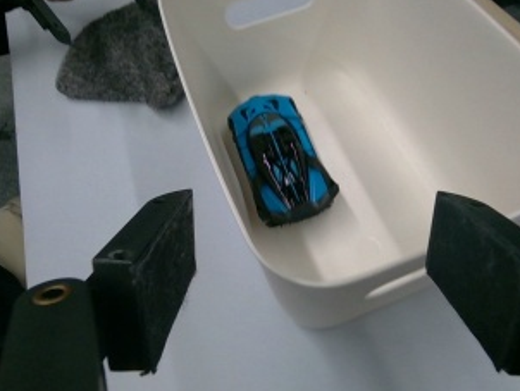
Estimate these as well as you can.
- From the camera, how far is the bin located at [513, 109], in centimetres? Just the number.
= 23.0
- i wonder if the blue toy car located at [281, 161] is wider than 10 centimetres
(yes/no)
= no
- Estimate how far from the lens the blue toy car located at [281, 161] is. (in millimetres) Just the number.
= 320
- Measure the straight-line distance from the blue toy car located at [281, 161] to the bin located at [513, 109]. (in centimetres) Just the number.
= 17.0
